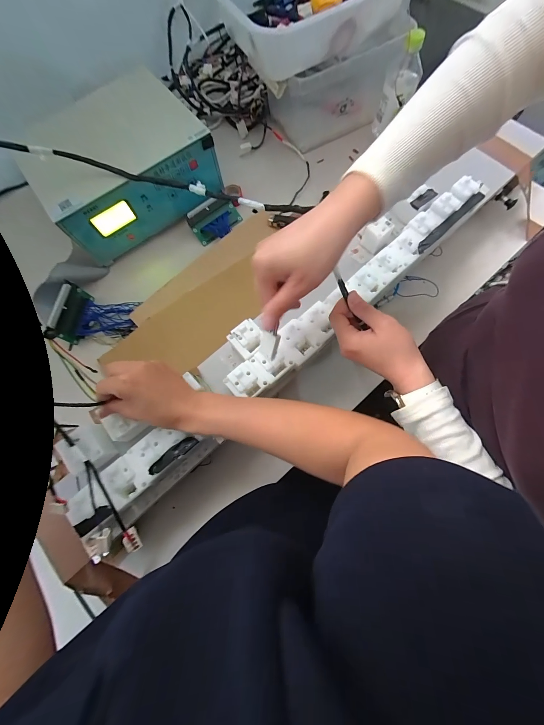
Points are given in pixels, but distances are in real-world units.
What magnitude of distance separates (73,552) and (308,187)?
761 mm

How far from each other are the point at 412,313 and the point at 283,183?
16.97 inches

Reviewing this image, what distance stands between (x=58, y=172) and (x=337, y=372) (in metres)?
0.580

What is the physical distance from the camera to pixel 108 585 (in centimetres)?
36.7

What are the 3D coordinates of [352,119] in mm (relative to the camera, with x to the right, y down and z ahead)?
(181, -550, 614)

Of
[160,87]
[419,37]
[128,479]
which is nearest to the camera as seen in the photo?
[128,479]

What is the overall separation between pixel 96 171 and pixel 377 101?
0.605m

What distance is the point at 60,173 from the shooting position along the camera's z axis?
442 millimetres

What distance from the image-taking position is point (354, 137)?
0.648 m

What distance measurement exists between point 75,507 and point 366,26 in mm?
882

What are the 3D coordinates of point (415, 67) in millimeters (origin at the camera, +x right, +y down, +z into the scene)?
(281, -578, 533)

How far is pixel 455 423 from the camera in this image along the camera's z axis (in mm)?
285

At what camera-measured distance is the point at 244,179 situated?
2.103 feet

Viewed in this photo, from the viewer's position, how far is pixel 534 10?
209mm

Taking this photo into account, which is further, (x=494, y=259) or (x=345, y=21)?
(x=494, y=259)

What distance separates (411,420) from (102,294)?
615mm

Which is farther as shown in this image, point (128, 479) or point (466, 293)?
point (466, 293)

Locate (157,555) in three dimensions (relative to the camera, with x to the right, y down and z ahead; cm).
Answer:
(-16.2, 27.4, 38.7)

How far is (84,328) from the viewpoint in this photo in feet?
1.678

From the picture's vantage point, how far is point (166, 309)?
522mm

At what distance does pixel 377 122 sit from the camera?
0.604 meters

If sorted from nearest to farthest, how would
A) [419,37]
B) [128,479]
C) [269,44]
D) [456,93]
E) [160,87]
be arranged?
[456,93], [128,479], [269,44], [419,37], [160,87]
